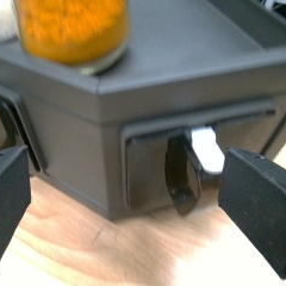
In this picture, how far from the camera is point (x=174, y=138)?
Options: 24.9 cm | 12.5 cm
12.5 cm
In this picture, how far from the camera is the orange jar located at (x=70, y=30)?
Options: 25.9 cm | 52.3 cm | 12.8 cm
12.8 cm
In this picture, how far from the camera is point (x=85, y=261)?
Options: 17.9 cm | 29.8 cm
17.9 cm
